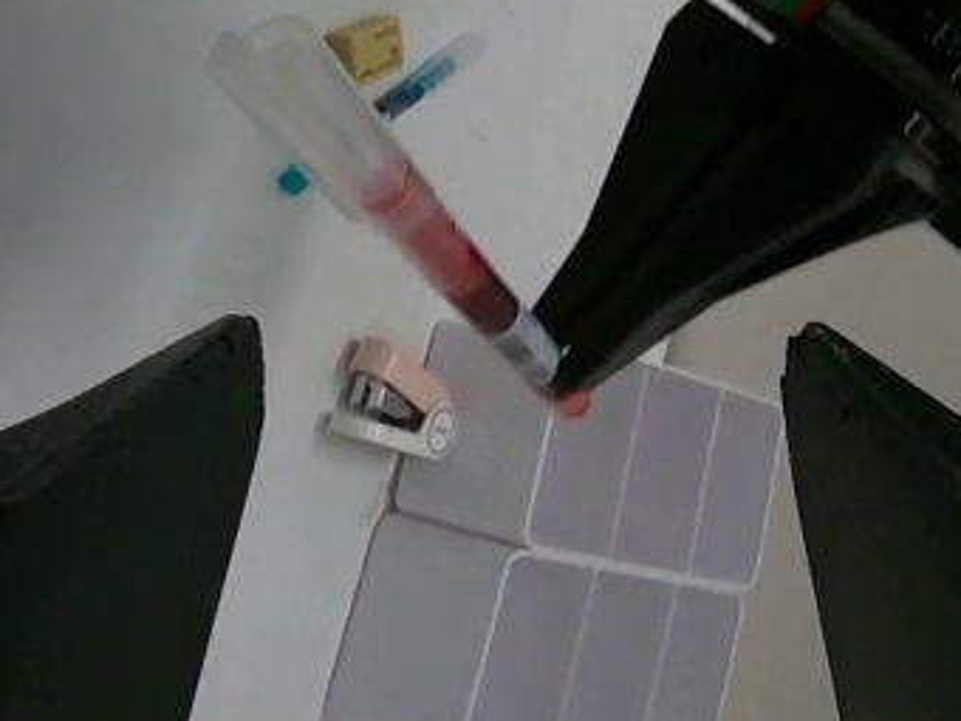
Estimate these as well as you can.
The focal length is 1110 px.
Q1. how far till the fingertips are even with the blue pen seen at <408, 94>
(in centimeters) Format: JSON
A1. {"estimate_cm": 25.8}

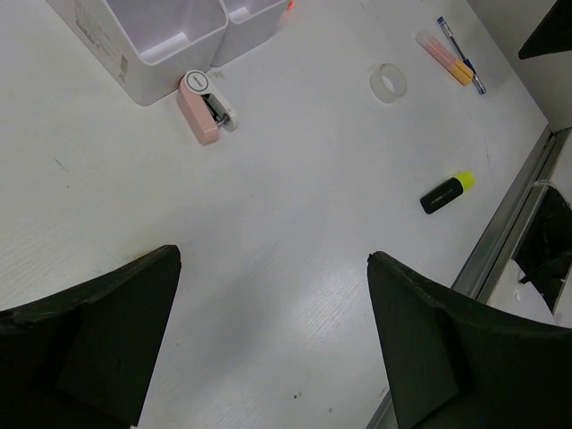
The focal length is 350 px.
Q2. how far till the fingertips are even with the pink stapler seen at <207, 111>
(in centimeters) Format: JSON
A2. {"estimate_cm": 21.1}

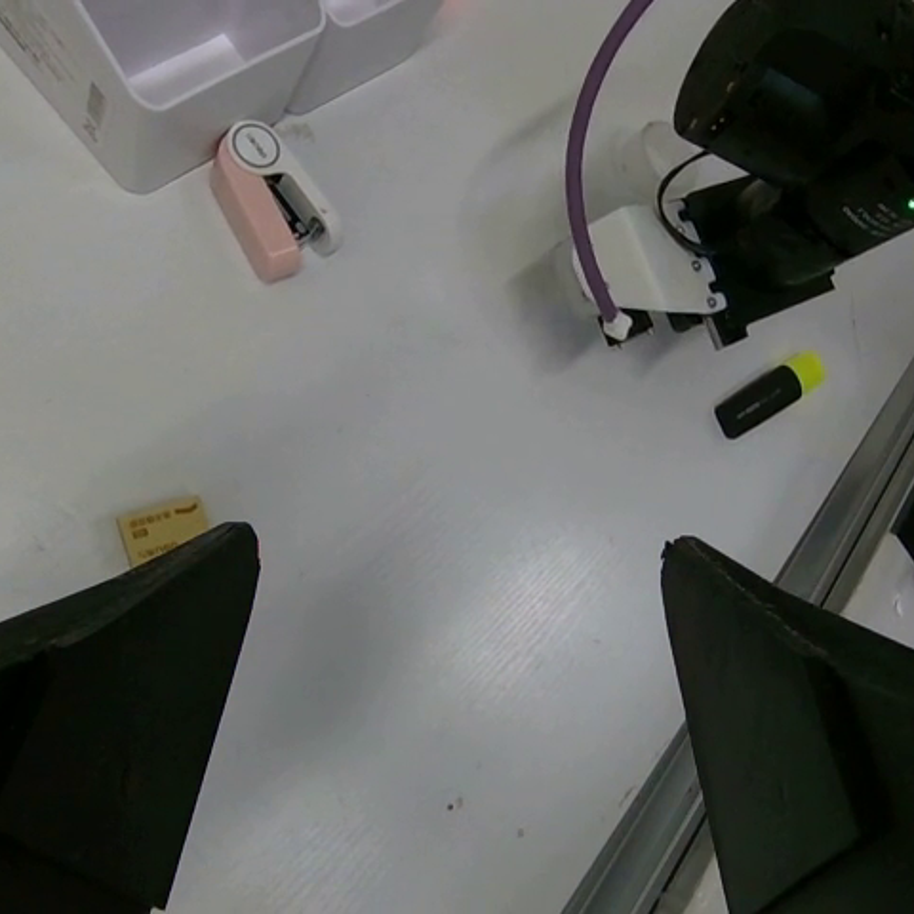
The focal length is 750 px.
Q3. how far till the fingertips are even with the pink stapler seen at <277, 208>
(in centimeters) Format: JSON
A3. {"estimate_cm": 22.0}

